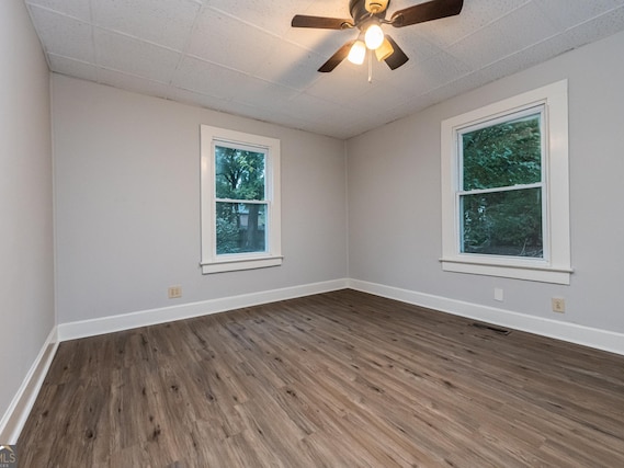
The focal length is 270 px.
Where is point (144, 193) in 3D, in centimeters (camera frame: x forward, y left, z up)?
(283, 181, 44)

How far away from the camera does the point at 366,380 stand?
6.10 ft

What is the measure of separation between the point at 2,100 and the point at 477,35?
10.2 feet

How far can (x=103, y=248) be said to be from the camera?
103 inches

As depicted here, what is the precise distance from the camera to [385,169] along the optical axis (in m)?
3.99

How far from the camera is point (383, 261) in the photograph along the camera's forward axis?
4.04m

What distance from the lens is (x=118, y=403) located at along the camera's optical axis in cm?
155

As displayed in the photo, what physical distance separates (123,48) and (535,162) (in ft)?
12.5

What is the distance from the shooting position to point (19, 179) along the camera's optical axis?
4.92 ft

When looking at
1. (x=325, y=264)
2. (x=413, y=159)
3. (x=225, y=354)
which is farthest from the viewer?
(x=325, y=264)

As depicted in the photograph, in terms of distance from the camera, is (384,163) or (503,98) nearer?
(503,98)

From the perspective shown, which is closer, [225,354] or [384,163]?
[225,354]

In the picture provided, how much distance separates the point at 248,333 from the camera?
2645 millimetres

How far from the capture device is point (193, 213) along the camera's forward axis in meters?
3.14

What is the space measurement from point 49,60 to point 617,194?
15.8ft

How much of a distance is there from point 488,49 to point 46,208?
392 centimetres

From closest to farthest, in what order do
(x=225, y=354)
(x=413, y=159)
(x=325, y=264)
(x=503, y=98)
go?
(x=225, y=354)
(x=503, y=98)
(x=413, y=159)
(x=325, y=264)

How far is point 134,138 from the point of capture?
9.09 feet

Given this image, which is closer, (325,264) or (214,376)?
(214,376)

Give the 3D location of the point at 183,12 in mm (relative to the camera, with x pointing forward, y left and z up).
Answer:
(1837, 893, 1532)

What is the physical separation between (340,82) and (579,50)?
78.1 inches

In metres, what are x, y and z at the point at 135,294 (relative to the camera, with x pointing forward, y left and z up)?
(2.77, 1.87, -0.64)

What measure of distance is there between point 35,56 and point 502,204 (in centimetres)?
427
